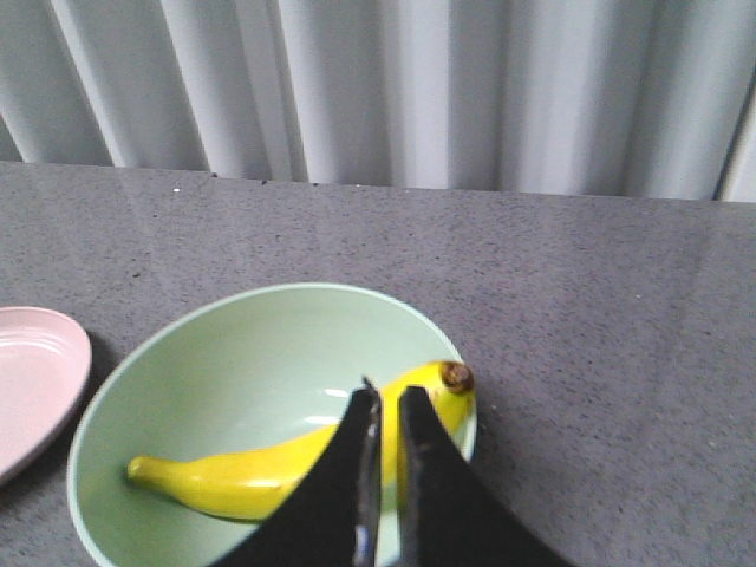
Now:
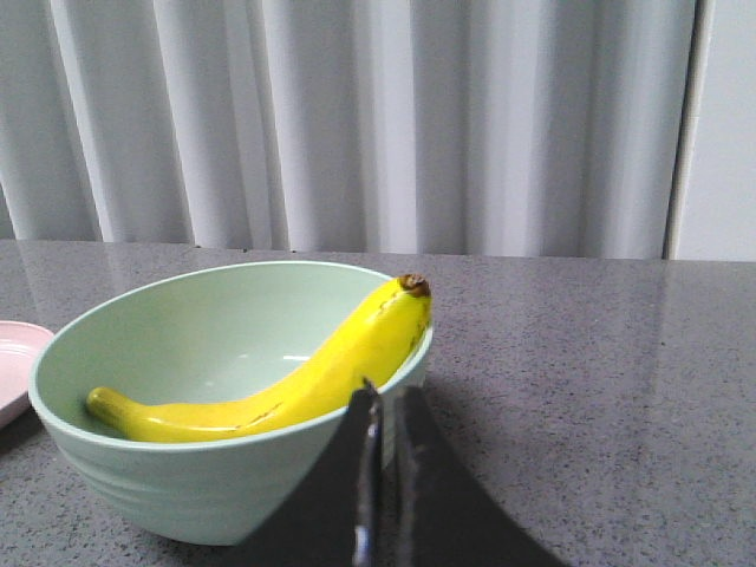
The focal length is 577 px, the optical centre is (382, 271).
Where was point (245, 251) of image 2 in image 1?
[264, 182]
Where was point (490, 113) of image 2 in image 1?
[535, 35]
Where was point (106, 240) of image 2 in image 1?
[118, 164]
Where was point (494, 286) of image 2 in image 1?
[529, 241]
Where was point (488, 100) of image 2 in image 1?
[533, 20]
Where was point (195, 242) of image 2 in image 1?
[210, 169]
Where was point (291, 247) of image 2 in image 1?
[311, 179]
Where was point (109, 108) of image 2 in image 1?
[100, 23]
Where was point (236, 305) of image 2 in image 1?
[265, 328]
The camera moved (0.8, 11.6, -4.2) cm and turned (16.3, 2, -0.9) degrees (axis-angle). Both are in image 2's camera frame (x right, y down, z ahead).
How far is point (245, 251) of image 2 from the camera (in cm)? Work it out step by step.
Same point in image 1: (264, 182)
Lens distortion: small
Corrected for the turn = (264, 182) rotated by (-16.3, -2, 0.9) degrees = (243, 345)
Shift in y = 345 - 251 = 94 px
Pixels from centre = 345 - 271 = 74 px
Depth = (focal length × move down - pixels from centre × move ahead) / shift = (577 × 11.6 - 74 × (-4.2)) / 94 = (6693.2 - (-310.8)) / 94 = 7004 / 94 = 74.5 cm
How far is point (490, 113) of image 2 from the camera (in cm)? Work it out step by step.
Same point in image 1: (535, 35)
Lens distortion: small
Corrected for the turn = (535, 35) rotated by (-16.3, -2, 0.9) degrees = (506, 214)
Shift in y = 214 - 113 = 101 px
Pixels from centre = 214 - 271 = -57 px
Depth = (focal length × move down - pixels from centre × move ahead) / shift = (577 × 11.6 - (-57) × (-4.2)) / 101 = (6693.2 - 239.4) / 101 = 6453.8 / 101 = 63.9 cm
